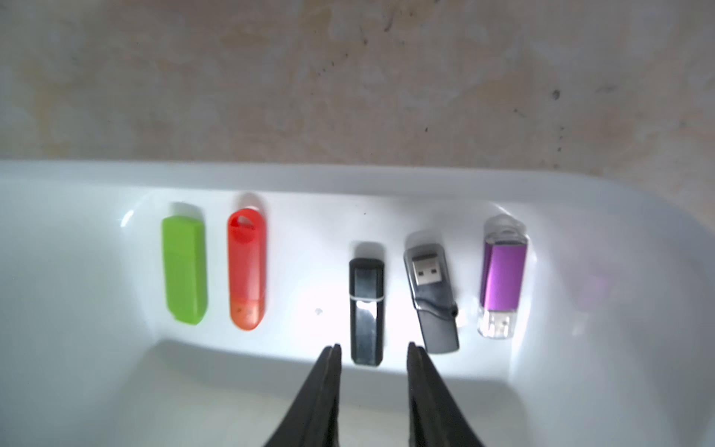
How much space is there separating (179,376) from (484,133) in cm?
20.9

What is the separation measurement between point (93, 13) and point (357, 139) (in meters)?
0.136

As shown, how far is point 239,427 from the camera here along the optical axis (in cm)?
14.9

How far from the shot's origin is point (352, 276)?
12.7 centimetres

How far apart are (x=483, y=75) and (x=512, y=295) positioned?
93mm

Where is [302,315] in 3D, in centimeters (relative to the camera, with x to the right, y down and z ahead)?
(-3.5, 5.2, 14.5)

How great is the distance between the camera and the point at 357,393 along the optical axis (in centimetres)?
15.6

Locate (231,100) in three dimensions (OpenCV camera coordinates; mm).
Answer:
(-63, -53, 120)

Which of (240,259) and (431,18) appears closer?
(431,18)

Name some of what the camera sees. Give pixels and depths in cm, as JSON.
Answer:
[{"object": "black flash drive", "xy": [366, 309], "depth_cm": 13.0}, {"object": "translucent red drive", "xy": [247, 267], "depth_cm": 13.1}, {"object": "grey drive", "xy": [434, 301], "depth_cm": 12.3}, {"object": "green drive", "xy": [184, 267], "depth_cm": 13.4}, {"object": "purple drive", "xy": [503, 278], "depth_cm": 11.7}]

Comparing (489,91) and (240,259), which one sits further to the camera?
(240,259)

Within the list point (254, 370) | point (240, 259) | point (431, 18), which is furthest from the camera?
point (254, 370)

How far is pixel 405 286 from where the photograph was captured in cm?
13.1

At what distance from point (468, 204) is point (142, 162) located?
0.170 metres

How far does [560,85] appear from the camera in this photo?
0.102m

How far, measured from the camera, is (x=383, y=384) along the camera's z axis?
0.498 ft

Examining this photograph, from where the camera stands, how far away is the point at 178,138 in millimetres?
128

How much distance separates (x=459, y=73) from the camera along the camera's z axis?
0.346 feet
